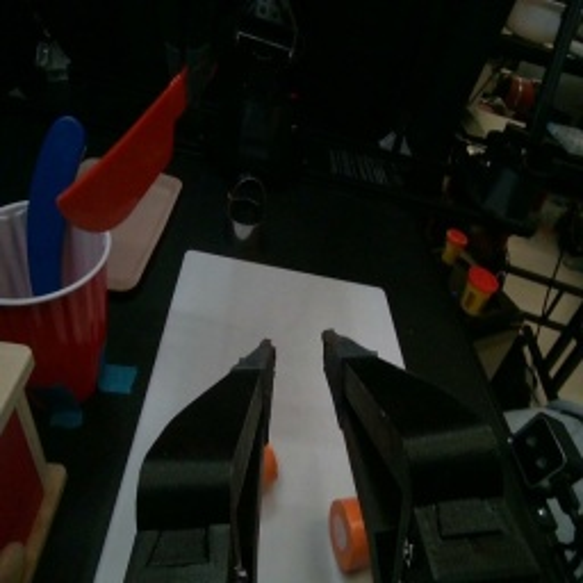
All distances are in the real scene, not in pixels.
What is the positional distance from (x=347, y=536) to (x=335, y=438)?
0.09m

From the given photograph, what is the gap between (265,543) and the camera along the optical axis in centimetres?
24.9

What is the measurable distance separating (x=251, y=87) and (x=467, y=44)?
0.40m

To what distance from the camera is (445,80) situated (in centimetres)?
65.6

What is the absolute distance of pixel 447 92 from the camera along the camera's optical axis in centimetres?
66.3

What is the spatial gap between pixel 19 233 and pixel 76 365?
8.2 centimetres

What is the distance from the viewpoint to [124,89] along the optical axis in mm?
663

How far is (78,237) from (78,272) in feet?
0.07

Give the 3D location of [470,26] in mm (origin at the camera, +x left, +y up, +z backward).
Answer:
(-306, 347, -609)

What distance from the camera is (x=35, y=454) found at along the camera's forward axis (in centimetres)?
20.8

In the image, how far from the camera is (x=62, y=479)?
23.6 cm

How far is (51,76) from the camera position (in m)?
0.63

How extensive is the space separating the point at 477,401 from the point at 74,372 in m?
0.38

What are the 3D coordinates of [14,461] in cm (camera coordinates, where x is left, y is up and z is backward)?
(14.8, -6.7, -18.8)

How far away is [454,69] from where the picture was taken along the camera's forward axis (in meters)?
0.64

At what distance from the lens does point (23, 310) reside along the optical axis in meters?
0.21

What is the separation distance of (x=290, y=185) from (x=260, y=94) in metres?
0.12

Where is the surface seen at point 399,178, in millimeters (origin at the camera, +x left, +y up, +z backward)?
(-203, 164, -675)
